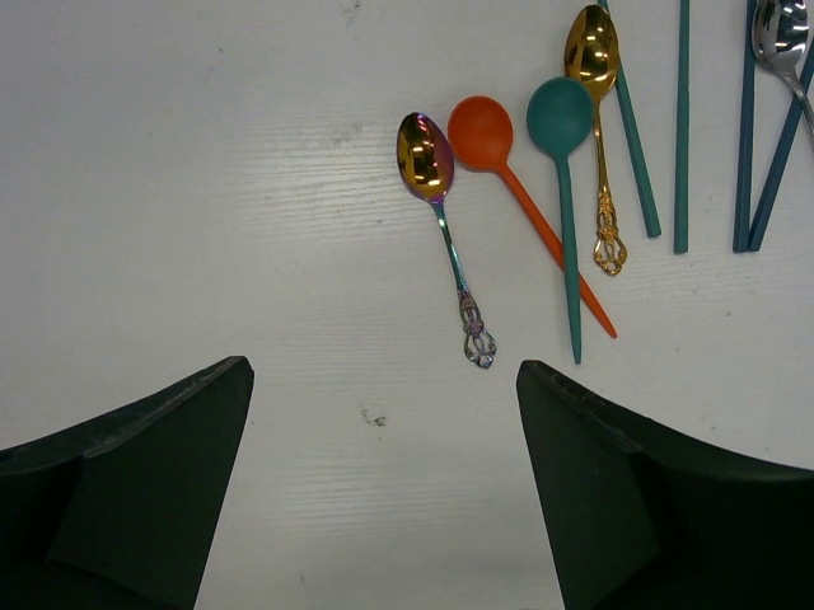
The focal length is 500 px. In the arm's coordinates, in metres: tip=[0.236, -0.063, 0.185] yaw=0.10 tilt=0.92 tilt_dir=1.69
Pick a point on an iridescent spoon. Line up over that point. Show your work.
Iridescent spoon: at (422, 146)
Spot straight below the gripper: (401, 351)
Error right in the picture ≈ 0.012 m
Error up in the picture ≈ 0.124 m
Picture right, in the arm's axes = (cos(yaw), sin(yaw)) = (cos(0.10), sin(0.10)) = (0.995, 0.100)
Picture up, in the arm's axes = (-sin(yaw), cos(yaw)) = (-0.100, 0.995)
Move = error right × picture right + error up × picture up = 0.012 × (0.995, 0.100) + 0.124 × (-0.100, 0.995) = (0.000, 0.125) m
New position = tip + move = (0.236, -0.063) + (0.000, 0.125) = (0.236, 0.062) m
Distance to move = √(0.000² + 0.125²) = 0.125 m
Lined up to begin with (within 0.02 m)? 0.125 ≥ 0.02, so no
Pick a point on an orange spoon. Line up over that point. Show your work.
Orange spoon: at (481, 134)
Spot straight below the gripper: (401, 351)
Error right in the picture ≈ 0.049 m
Error up in the picture ≈ 0.134 m
Picture right, in the arm's axes = (cos(yaw), sin(yaw)) = (cos(0.10), sin(0.10)) = (0.995, 0.100)
Picture up, in the arm's axes = (-sin(yaw), cos(yaw)) = (-0.100, 0.995)
Move = error right × picture right + error up × picture up = 0.049 × (0.995, 0.100) + 0.134 × (-0.100, 0.995) = (0.035, 0.138) m
New position = tip + move = (0.236, -0.063) + (0.035, 0.138) = (0.271, 0.075) m
Distance to move = √(0.035² + 0.138²) = 0.142 m
Lined up to begin with (within 0.02 m)? 0.142 ≥ 0.02, so no
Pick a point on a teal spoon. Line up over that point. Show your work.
Teal spoon: at (561, 107)
Spot straight below the gripper: (401, 351)
Error right in the picture ≈ 0.099 m
Error up in the picture ≈ 0.151 m
Picture right, in the arm's axes = (cos(yaw), sin(yaw)) = (cos(0.10), sin(0.10)) = (0.995, 0.100)
Picture up, in the arm's axes = (-sin(yaw), cos(yaw)) = (-0.100, 0.995)
Move = error right × picture right + error up × picture up = 0.099 × (0.995, 0.100) + 0.151 × (-0.100, 0.995) = (0.083, 0.160) m
New position = tip + move = (0.236, -0.063) + (0.083, 0.160) = (0.319, 0.097) m
Distance to move = √(0.083² + 0.160²) = 0.180 m
Lined up to begin with (within 0.02 m)? 0.180 ≥ 0.02, so no
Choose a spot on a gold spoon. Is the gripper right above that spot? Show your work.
Gold spoon: at (592, 47)
Spot straight below the gripper: (401, 351)
Error right in the picture ≈ 0.115 m
Error up in the picture ≈ 0.184 m
Picture right, in the arm's axes = (cos(yaw), sin(yaw)) = (cos(0.10), sin(0.10)) = (0.995, 0.100)
Picture up, in the arm's axes = (-sin(yaw), cos(yaw)) = (-0.100, 0.995)
Move = error right × picture right + error up × picture up = 0.115 × (0.995, 0.100) + 0.184 × (-0.100, 0.995) = (0.096, 0.195) m
New position = tip + move = (0.236, -0.063) + (0.096, 0.195) = (0.332, 0.132) m
Distance to move = √(0.096² + 0.195²) = 0.217 m
Lined up (within 0.02 m)? 0.217 ≥ 0.02, so no
